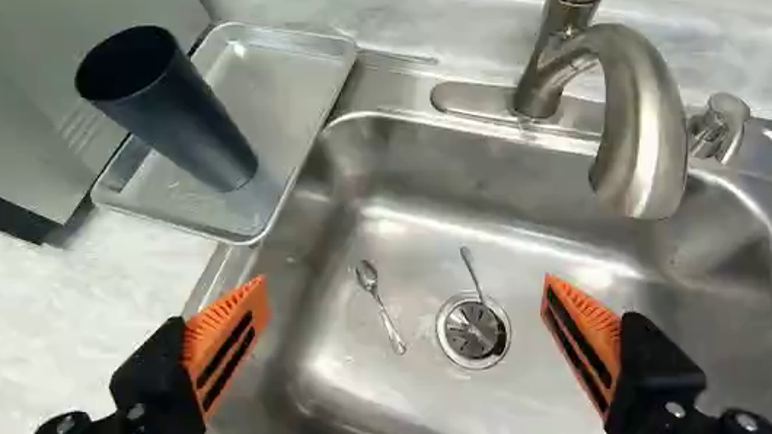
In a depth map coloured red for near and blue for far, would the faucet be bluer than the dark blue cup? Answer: No.
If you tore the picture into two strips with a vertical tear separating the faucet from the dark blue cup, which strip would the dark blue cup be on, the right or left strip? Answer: Left.
